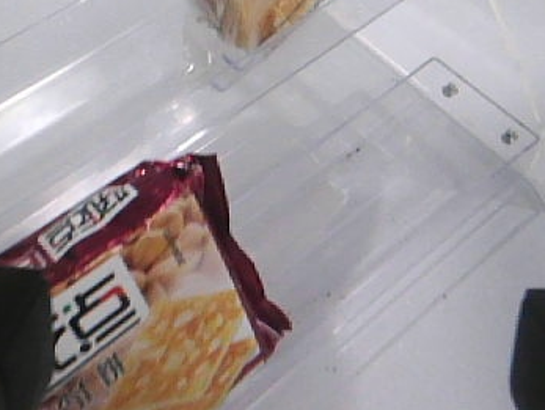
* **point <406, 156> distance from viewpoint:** 17 in
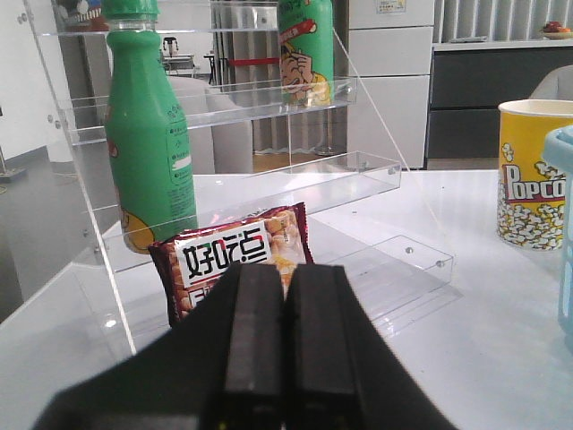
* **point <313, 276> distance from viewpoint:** 4 in
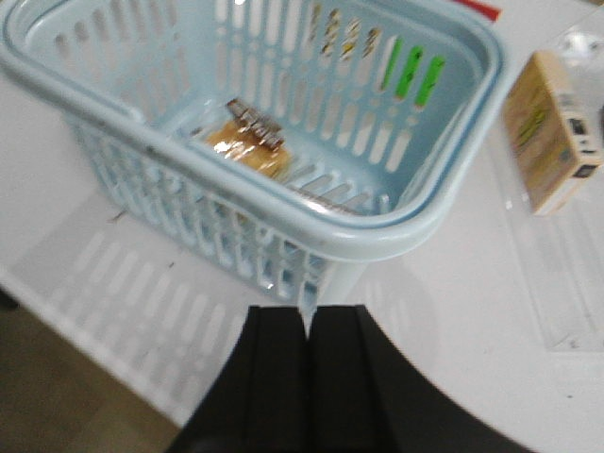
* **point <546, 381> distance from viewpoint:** 15 in
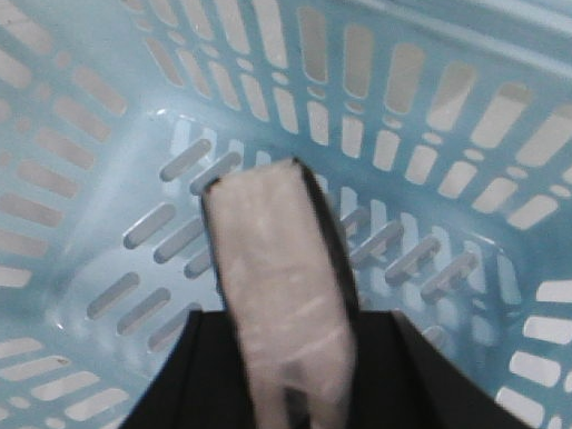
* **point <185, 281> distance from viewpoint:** 13 in
